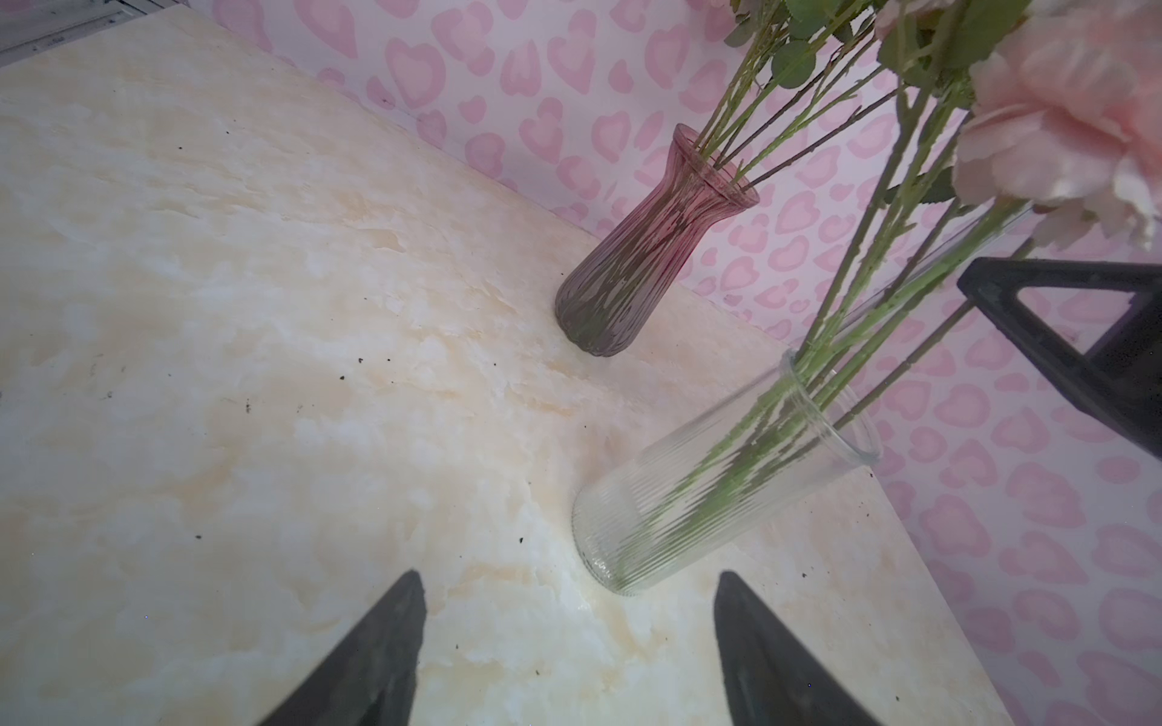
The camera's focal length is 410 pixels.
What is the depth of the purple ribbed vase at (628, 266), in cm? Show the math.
True size ~ 21.1 cm
Endpoints: (568, 337), (716, 166)
Apparent size = sqrt((716 - 568)**2 + (337 - 166)**2) = 226 px
Depth = focal length * true size / apparent size = 410 * 21.1 / 226 = 38.3 cm
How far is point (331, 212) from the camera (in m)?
0.377
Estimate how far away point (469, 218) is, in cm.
49.2
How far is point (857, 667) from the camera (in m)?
0.406
